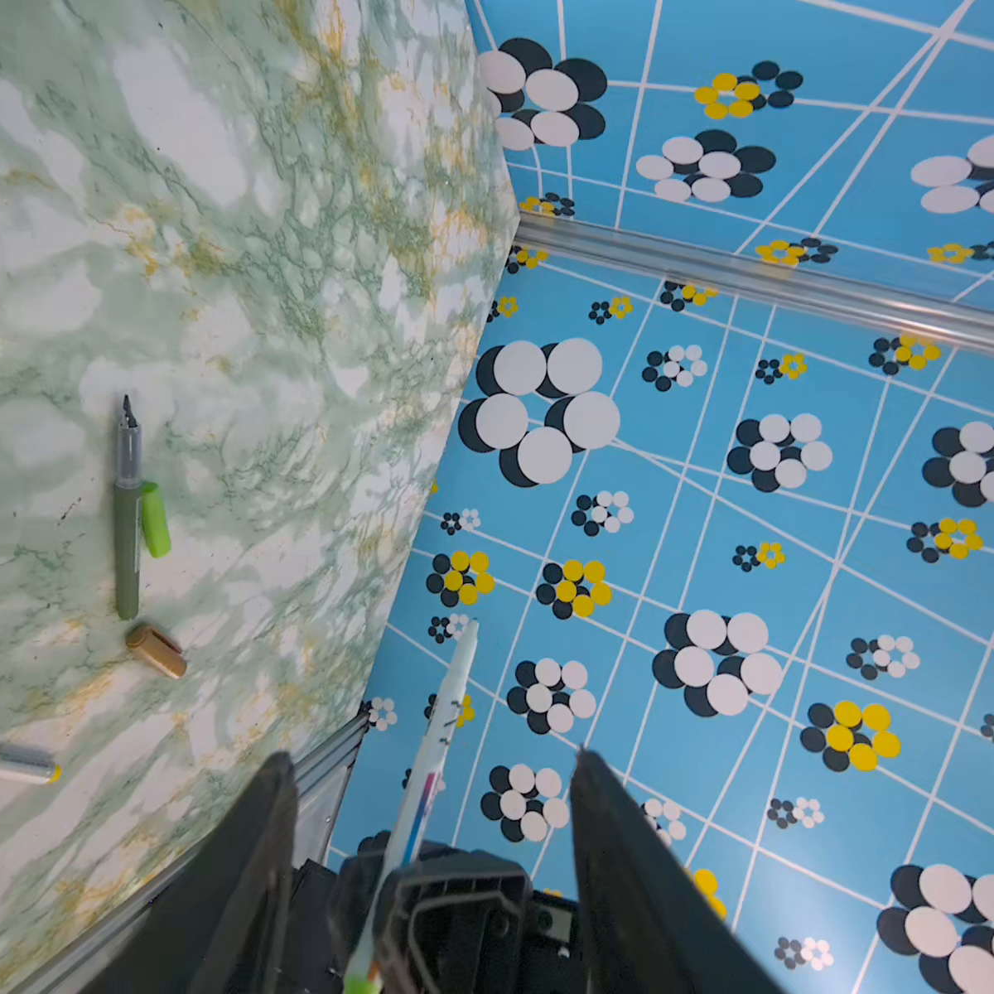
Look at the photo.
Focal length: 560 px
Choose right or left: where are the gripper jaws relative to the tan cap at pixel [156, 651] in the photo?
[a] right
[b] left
a

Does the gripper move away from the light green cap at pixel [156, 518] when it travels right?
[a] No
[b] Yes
b

